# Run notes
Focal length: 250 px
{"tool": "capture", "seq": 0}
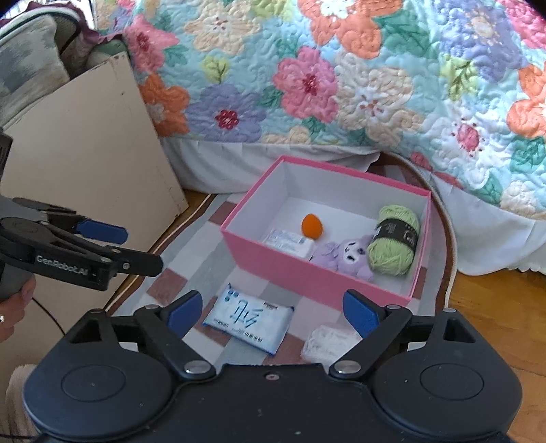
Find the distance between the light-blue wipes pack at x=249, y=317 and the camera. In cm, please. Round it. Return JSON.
{"estimate_cm": 37}
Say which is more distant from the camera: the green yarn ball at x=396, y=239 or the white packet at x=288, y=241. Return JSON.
{"estimate": "white packet"}
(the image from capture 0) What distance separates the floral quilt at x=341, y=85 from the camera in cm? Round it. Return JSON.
{"estimate_cm": 34}
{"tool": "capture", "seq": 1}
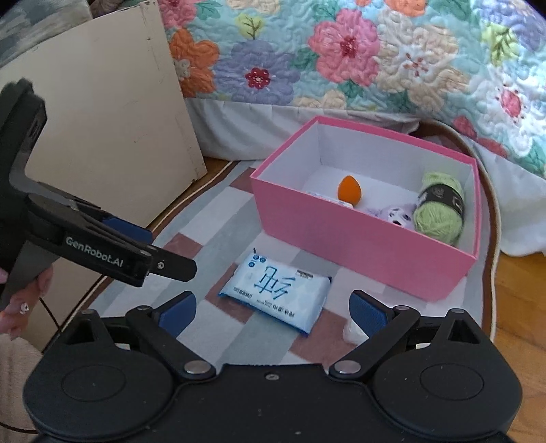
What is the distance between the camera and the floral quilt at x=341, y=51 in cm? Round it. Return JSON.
{"estimate_cm": 36}
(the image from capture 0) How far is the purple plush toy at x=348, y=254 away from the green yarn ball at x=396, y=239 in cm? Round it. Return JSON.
{"estimate_cm": 8}
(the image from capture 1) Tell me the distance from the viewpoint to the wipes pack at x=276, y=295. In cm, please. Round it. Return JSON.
{"estimate_cm": 30}
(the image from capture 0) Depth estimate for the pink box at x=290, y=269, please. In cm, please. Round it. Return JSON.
{"estimate_cm": 35}
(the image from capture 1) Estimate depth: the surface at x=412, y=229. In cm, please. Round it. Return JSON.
{"estimate_cm": 31}
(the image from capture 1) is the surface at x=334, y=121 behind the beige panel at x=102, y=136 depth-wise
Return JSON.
{"estimate": true}
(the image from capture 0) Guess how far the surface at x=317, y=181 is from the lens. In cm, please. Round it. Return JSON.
{"estimate_cm": 47}
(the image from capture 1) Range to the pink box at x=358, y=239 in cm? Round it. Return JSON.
{"estimate_cm": 28}
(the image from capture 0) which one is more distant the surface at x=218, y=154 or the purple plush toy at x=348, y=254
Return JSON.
{"estimate": "surface at x=218, y=154"}
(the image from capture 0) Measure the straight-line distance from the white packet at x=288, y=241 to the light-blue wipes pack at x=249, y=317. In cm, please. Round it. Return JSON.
{"estimate_cm": 15}
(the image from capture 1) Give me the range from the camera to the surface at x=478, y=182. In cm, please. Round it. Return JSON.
{"estimate_cm": 25}
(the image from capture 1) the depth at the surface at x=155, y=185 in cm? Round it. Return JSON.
{"estimate_cm": 43}
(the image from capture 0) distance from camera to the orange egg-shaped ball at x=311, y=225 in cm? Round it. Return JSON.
{"estimate_cm": 44}
